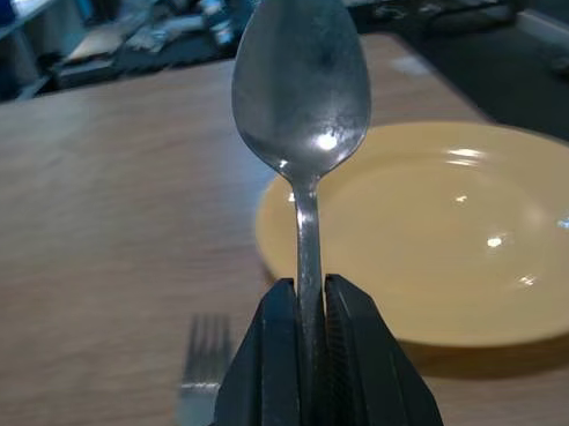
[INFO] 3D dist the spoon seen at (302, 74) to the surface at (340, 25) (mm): 19
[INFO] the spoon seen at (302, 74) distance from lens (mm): 132
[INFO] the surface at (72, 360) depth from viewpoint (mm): 222
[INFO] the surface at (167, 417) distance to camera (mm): 189
